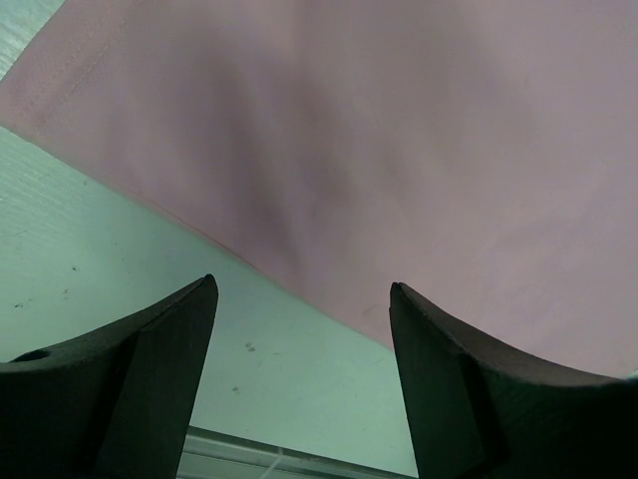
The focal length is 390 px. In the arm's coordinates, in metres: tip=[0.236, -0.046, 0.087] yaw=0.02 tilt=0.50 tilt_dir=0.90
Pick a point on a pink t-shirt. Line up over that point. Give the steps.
Pink t-shirt: pixel (399, 131)
Where the gripper would land: (260, 206)
Offset right in the image ~ 0.080 m
Offset up in the image ~ 0.037 m
Image right, in the arm's axes = (cos(yaw), sin(yaw)) = (cos(0.02), sin(0.02)) = (1.000, 0.020)
Image up, in the arm's axes = (-sin(yaw), cos(yaw)) = (-0.020, 1.000)
Move = offset right * image right + offset up * image up = 0.080 * (1.000, 0.020) + 0.037 * (-0.020, 1.000) = (0.079, 0.039) m
New position = tip + move = (0.236, -0.046) + (0.079, 0.039) = (0.315, -0.007) m
Length of the move = sqrt(0.079**2 + 0.039**2) = 0.088 m
Lined up before moving (within 0.02 m)? 0.088 >= 0.02, so no
